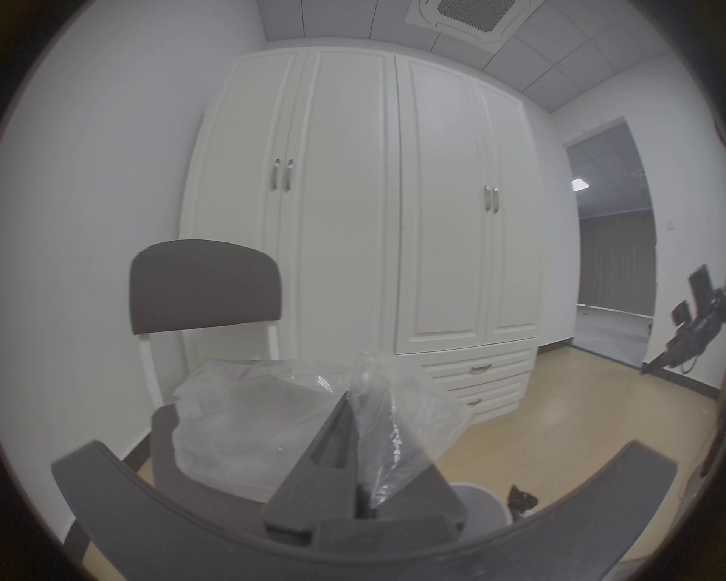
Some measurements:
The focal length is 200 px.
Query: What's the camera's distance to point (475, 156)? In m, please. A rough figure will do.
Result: 0.64 m
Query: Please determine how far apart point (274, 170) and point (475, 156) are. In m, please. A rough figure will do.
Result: 0.78 m
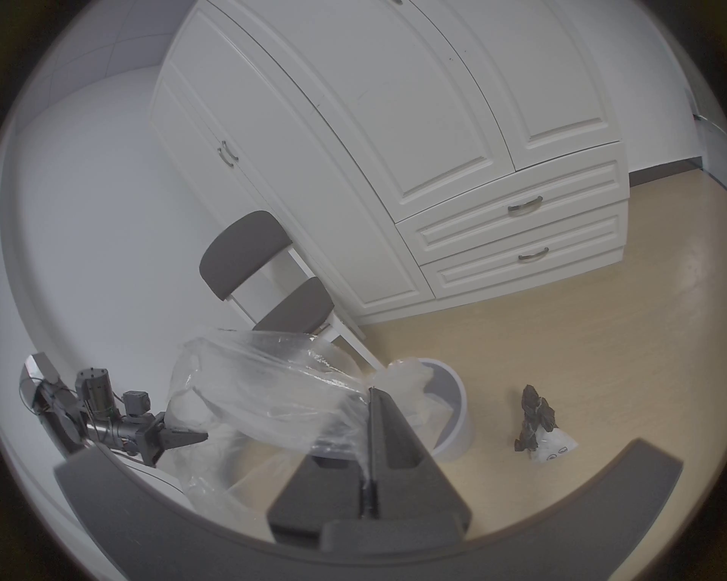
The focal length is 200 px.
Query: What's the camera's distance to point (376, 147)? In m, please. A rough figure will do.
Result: 0.48 m
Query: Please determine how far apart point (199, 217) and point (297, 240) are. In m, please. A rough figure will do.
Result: 0.80 m
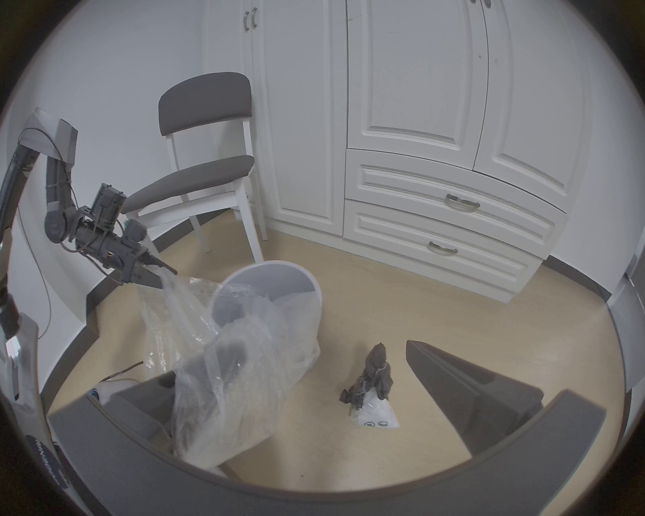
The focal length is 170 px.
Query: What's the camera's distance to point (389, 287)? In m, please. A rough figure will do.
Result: 0.64 m
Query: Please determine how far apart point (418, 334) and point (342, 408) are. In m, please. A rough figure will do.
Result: 0.32 m
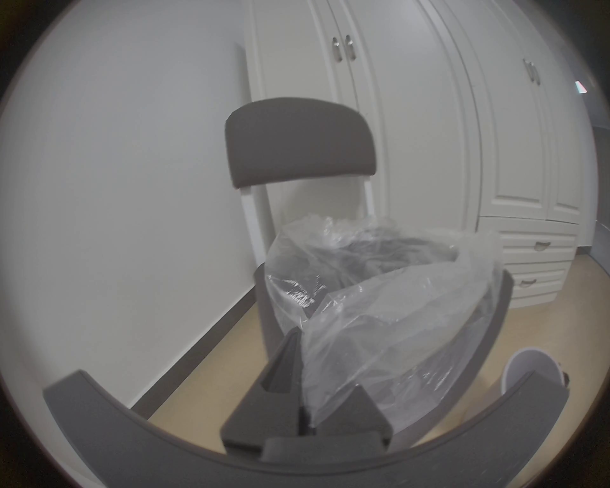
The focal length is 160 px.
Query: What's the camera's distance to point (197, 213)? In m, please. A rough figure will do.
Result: 0.58 m
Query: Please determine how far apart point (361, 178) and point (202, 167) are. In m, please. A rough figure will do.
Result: 0.62 m
